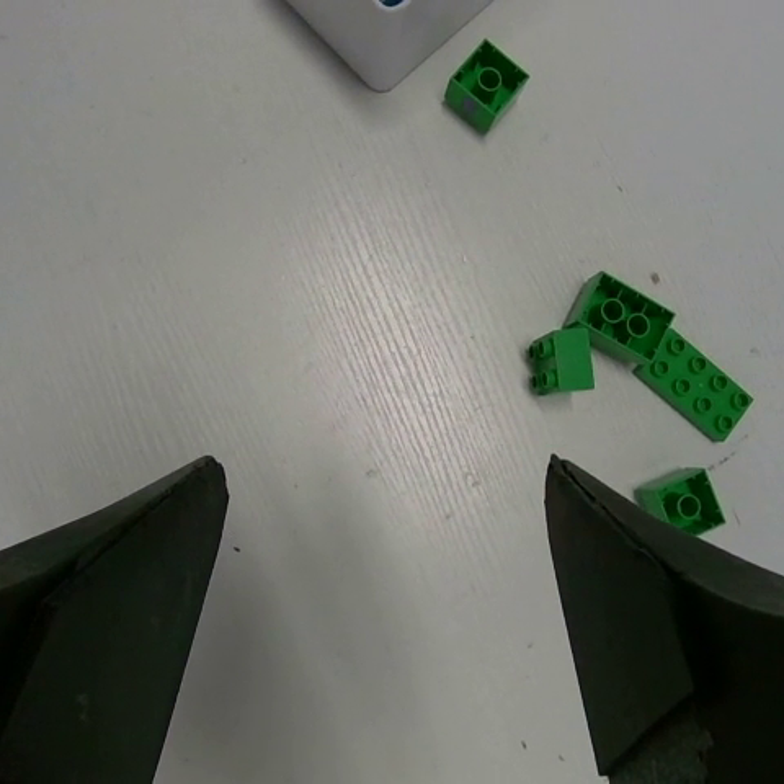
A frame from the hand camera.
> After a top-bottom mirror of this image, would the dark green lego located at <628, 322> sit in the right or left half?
right
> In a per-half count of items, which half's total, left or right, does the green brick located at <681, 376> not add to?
left
